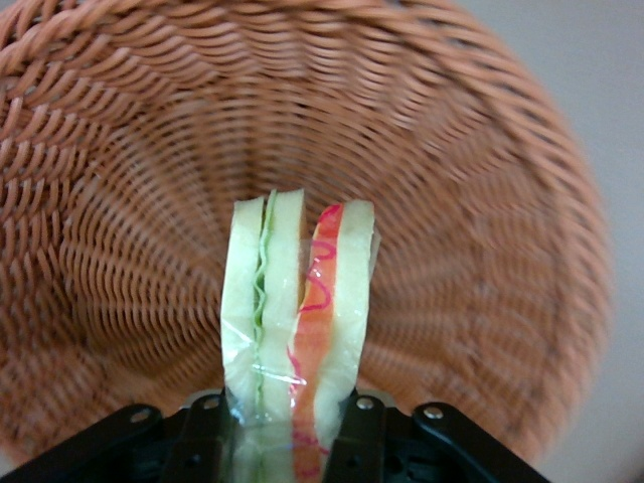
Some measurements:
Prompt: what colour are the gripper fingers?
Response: Black

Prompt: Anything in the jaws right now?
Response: Yes, a sandwich in clear wrap.

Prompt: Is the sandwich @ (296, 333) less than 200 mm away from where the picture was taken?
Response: Yes

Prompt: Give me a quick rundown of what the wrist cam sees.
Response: A wrapped sandwich is in the black gripper, over a round woven basket. The basket looks empty and sits on a plain grey surface.

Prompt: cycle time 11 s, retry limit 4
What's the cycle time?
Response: 11 s

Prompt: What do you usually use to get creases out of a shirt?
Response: An iron

